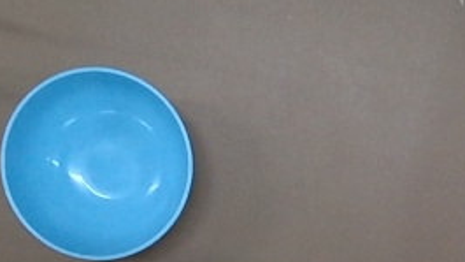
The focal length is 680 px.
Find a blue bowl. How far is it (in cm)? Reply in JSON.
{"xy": [97, 155], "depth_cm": 51.4}
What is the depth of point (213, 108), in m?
0.53
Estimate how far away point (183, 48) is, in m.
0.52
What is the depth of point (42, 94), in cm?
47.5
